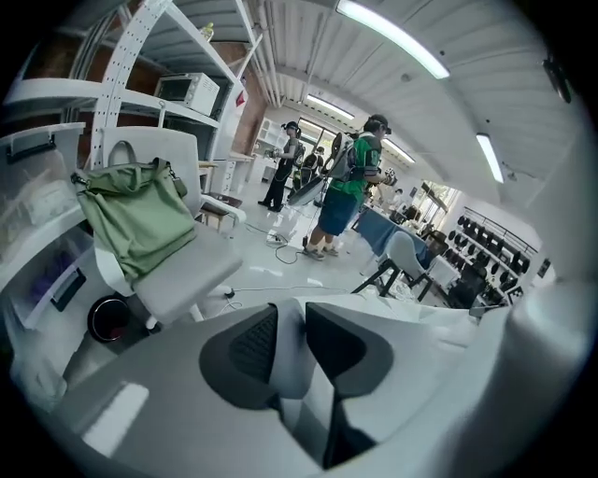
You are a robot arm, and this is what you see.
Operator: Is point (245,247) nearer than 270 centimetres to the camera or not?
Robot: Yes.
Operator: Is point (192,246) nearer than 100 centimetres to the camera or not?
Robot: Yes.
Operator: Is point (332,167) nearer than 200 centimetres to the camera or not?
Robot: Yes.
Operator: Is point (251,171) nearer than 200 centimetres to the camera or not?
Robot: No.
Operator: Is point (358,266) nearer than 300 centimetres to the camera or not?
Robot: Yes.
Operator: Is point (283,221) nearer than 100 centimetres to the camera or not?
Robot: No.
